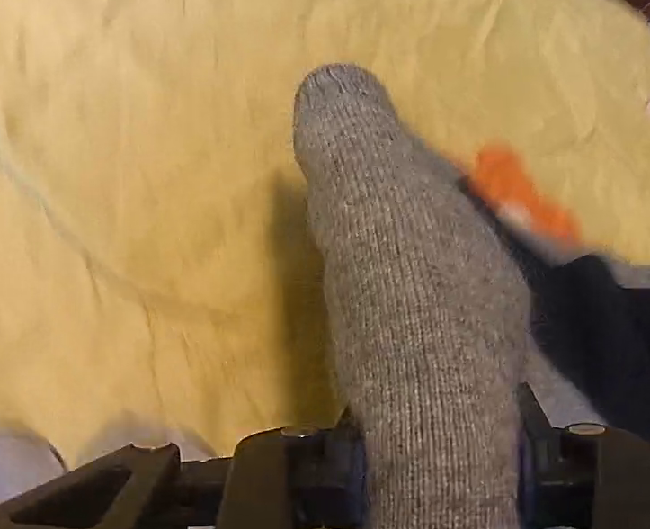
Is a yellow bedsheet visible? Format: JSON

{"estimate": true}

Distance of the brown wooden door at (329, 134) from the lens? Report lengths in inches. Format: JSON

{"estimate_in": null}

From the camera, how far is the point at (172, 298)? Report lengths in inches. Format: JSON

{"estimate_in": 7.2}

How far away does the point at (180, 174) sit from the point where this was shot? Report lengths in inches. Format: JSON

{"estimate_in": 8.1}

